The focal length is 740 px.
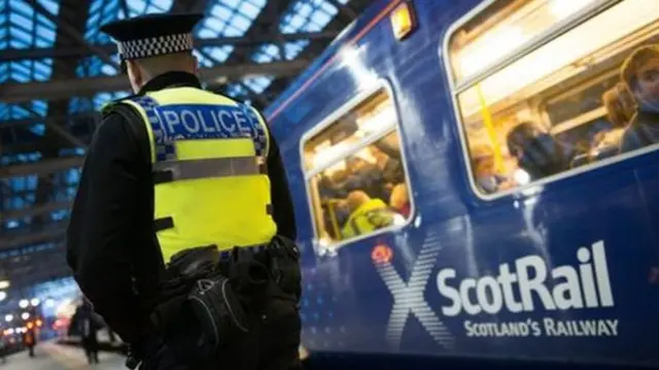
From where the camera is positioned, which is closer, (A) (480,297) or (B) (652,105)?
(B) (652,105)

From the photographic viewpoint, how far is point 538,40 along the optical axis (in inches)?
122

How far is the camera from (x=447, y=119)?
3.68 m

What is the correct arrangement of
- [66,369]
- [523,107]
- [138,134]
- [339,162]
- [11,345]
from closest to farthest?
[138,134], [523,107], [339,162], [66,369], [11,345]

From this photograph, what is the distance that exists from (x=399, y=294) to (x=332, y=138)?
1221mm

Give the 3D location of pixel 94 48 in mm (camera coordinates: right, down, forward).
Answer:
(-3860, -2230, 12203)

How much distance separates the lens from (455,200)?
3680 millimetres

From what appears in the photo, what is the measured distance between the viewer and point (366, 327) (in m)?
4.66

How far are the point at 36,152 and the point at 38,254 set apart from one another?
24.3 metres

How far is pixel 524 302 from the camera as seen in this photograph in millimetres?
3242

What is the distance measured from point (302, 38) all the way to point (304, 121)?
8.58 m

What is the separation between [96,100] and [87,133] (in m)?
1.80

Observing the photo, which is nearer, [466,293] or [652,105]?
[652,105]

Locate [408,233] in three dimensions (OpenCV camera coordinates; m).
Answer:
(0.44, 0.27, 4.13)

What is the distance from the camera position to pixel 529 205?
10.6 feet

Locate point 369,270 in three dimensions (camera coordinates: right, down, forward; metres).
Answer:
(0.24, 0.53, 4.59)

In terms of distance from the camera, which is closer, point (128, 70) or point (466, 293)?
point (128, 70)

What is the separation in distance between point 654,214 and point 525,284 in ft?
2.41

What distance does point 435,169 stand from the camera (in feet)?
12.5

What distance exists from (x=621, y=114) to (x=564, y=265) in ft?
2.10

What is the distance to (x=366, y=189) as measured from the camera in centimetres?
475

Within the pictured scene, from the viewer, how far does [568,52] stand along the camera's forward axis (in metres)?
3.02

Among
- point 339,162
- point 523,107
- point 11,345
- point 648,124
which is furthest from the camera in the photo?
point 11,345
